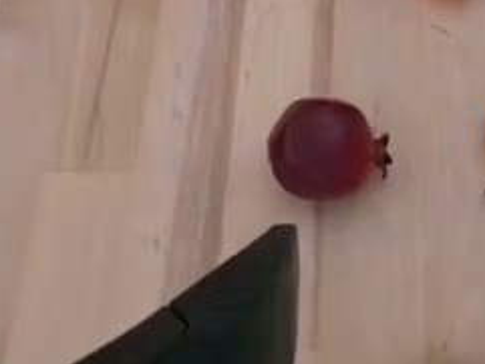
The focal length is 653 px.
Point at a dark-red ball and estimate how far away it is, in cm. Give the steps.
Position in the image: (328, 149)
Edge pixels: (330, 97), (330, 200)
Apparent span = 200 - 97 = 103 px
Physical span: about 4.4 cm
Depth = focal length * physical span / apparent span = 653 * 4.4 / 103 = 27.9 cm
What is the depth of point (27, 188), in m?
0.320
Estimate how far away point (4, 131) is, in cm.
33.2
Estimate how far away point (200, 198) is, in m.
0.311
